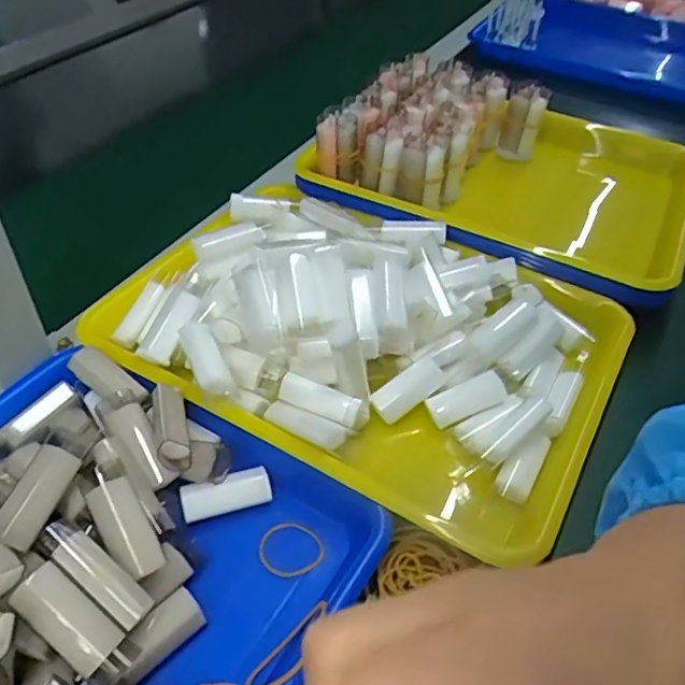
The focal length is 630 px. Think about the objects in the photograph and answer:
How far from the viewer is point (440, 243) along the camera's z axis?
481 millimetres

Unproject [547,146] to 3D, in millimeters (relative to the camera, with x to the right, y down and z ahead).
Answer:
(208, -198, 644)

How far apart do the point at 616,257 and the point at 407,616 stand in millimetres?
715

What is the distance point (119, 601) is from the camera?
11.28 inches

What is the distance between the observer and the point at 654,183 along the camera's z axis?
67.6cm

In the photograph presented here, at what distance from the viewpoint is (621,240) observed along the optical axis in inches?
30.02

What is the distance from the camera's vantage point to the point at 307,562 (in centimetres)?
34.5

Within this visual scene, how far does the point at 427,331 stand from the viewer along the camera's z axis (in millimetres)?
430

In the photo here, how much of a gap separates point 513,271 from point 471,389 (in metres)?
0.12

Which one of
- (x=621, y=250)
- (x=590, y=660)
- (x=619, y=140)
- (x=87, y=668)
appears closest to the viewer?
(x=590, y=660)

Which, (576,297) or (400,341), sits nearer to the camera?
(400,341)

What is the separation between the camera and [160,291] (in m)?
0.45

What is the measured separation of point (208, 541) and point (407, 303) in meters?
0.19

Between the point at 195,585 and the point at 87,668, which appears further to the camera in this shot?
the point at 195,585

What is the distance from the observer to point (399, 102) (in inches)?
22.59

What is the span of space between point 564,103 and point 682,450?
0.65 meters

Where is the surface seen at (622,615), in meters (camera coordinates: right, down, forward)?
(0.081, 0.079, 0.183)

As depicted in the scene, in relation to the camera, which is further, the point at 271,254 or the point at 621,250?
the point at 621,250

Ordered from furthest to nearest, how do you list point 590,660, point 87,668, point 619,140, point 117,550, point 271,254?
point 619,140
point 271,254
point 117,550
point 87,668
point 590,660

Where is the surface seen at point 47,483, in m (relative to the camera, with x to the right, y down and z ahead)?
(-0.146, 0.070, 0.315)

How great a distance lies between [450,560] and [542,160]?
0.45 metres

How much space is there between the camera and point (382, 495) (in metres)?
0.35

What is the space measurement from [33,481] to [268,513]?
0.12m
